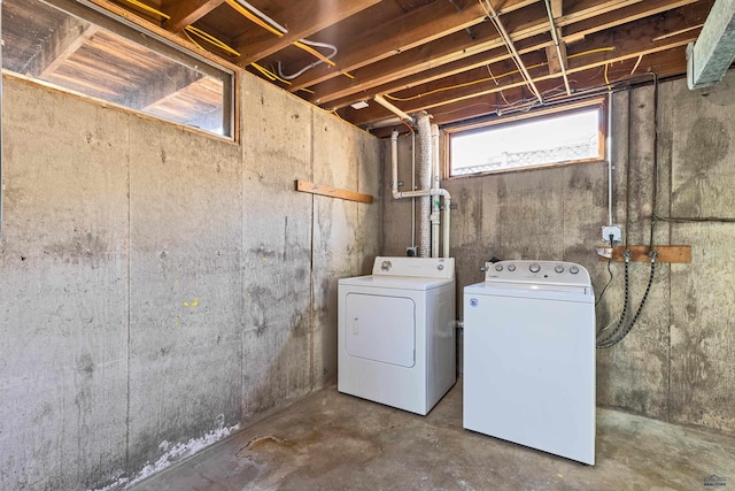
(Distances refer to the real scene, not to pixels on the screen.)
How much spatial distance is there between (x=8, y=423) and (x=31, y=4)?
1780mm

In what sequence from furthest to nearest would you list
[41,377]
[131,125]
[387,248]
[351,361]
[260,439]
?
[387,248] > [351,361] > [260,439] > [131,125] > [41,377]

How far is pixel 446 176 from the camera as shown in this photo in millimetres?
3221

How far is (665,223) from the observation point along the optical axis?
2.35m

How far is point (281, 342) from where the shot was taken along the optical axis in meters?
2.53

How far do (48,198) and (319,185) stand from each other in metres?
1.69

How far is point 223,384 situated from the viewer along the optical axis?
2143 millimetres

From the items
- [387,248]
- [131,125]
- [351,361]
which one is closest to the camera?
[131,125]

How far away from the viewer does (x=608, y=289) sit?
8.28 ft

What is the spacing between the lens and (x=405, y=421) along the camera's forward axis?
7.85 ft

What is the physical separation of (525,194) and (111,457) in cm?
318

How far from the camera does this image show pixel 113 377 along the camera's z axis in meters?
1.67

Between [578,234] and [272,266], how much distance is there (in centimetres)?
234

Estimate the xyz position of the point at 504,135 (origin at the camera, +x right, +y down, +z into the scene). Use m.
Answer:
(1.22, -0.98, 3.01)

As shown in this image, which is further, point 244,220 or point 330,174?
point 330,174

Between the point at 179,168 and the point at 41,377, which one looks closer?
the point at 41,377

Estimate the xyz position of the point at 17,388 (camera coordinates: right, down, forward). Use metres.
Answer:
(-1.45, 0.59, 1.40)

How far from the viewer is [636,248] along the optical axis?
241 centimetres

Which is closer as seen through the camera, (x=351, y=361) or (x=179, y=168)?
(x=179, y=168)

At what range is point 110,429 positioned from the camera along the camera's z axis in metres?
1.66

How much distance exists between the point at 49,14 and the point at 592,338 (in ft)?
10.2

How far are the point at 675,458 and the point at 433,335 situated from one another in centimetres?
151

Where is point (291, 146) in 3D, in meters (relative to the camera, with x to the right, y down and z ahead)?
(-0.59, -0.76, 2.60)
